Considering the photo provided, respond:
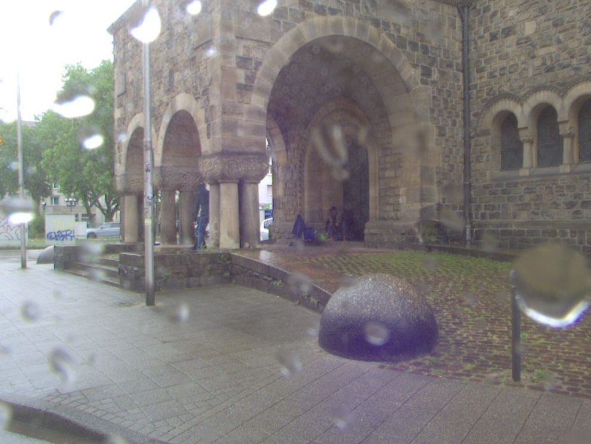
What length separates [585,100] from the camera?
12970 mm

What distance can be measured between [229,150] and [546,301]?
6.29 metres

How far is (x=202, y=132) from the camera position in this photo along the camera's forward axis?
12.2 meters

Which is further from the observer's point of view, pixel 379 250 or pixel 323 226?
pixel 323 226

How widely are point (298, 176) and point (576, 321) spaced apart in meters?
12.6

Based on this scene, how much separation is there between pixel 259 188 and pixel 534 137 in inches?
269

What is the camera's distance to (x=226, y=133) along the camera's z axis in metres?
11.4

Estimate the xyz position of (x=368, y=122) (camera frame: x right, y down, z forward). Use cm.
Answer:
(199, -262, 1601)

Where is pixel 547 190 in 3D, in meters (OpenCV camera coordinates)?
(5.78, -0.71, 13.44)

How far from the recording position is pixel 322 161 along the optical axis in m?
18.5

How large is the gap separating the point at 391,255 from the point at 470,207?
3148 mm

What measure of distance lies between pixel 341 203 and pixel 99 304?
10.4 metres

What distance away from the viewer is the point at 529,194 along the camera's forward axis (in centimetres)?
1385

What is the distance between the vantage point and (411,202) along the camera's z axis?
1465cm

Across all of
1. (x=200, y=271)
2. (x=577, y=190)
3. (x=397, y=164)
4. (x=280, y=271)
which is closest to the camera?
(x=280, y=271)

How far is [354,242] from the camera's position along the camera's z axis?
16787 millimetres

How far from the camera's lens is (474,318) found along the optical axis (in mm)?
7104

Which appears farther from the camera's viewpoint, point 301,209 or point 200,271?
point 301,209

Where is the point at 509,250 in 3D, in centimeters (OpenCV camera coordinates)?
(506, 64, 1383)

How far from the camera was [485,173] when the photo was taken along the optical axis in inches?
584

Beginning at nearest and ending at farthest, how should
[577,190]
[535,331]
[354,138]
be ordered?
[535,331], [577,190], [354,138]

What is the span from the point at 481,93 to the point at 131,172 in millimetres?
9651

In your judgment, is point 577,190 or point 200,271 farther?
point 577,190
